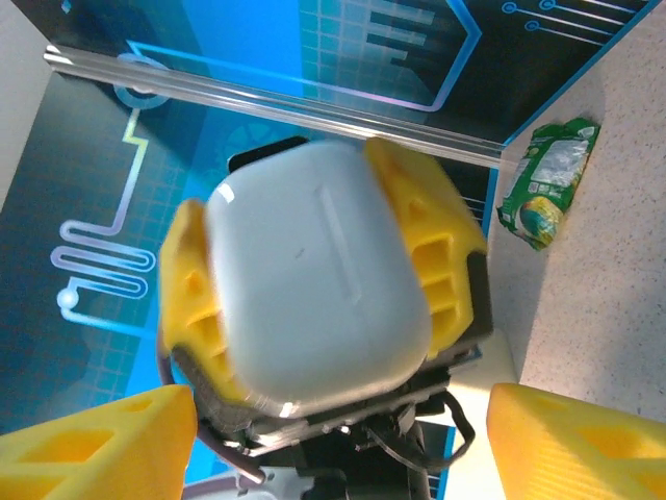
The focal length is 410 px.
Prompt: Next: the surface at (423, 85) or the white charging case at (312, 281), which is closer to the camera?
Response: The white charging case at (312, 281) is closer to the camera.

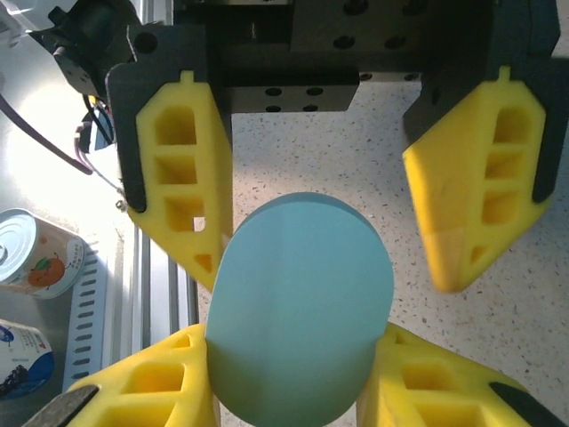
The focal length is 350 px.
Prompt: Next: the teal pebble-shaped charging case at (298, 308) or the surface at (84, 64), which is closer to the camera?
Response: The teal pebble-shaped charging case at (298, 308) is closer to the camera.

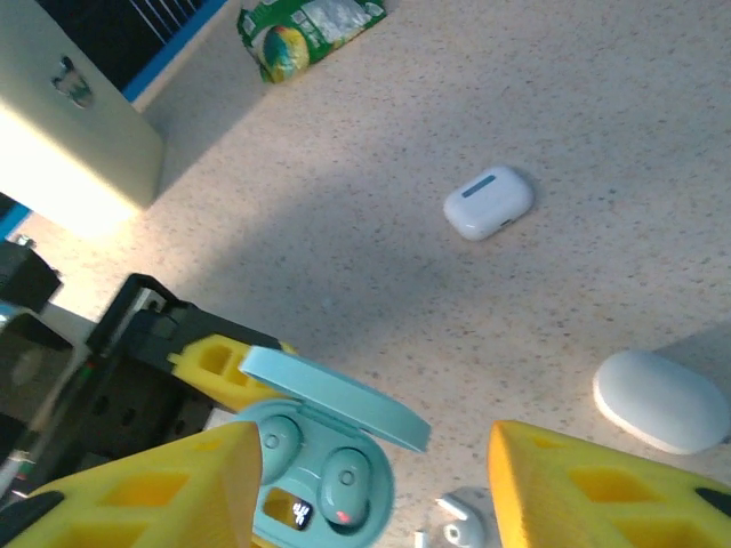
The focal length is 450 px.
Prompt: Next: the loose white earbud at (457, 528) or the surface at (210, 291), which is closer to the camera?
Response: The loose white earbud at (457, 528) is closer to the camera.

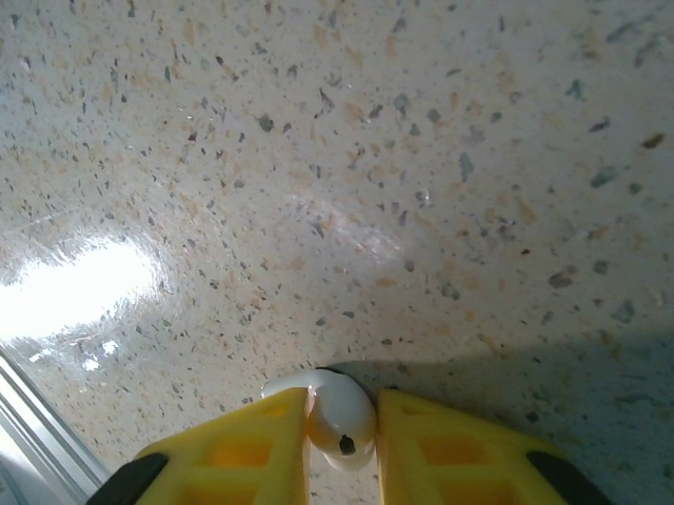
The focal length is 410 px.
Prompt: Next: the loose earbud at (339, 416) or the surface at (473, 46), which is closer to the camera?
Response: The surface at (473, 46) is closer to the camera.

